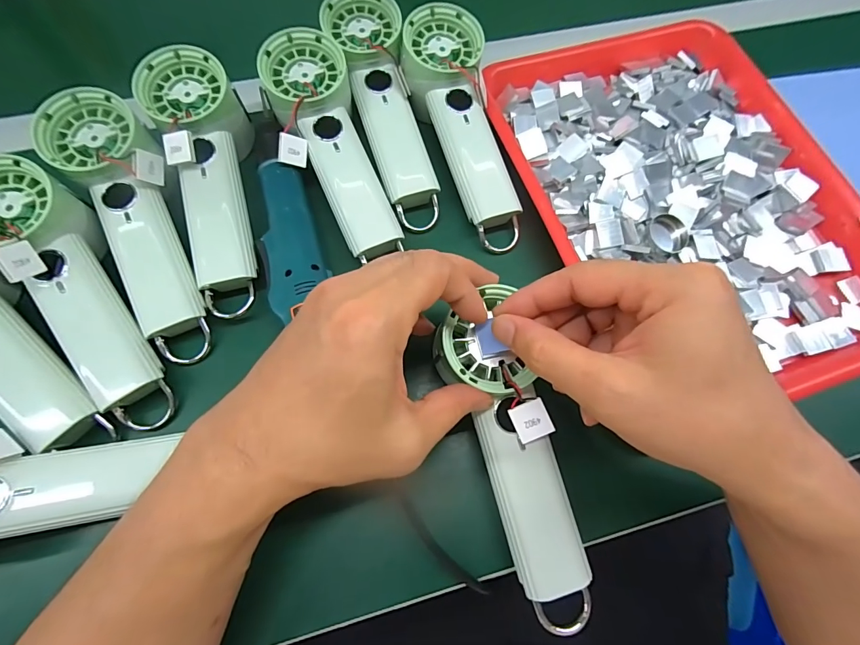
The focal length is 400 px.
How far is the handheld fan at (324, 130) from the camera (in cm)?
30.6
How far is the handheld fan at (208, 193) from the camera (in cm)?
29.9
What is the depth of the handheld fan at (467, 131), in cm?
31.8
